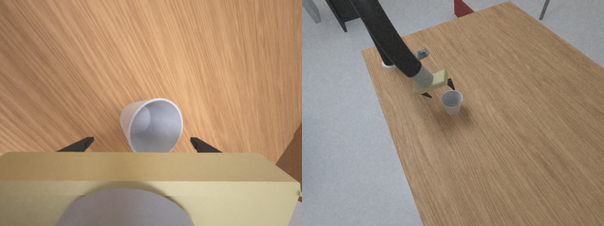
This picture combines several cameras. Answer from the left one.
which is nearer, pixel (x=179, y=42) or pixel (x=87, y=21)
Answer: pixel (x=87, y=21)
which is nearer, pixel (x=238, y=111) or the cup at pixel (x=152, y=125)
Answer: the cup at pixel (x=152, y=125)
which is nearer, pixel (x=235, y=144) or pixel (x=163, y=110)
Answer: pixel (x=163, y=110)
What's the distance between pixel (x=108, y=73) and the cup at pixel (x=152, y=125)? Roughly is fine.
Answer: approximately 5 in
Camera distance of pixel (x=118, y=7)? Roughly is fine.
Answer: approximately 9 in
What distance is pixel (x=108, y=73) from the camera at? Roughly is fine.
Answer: approximately 9 in
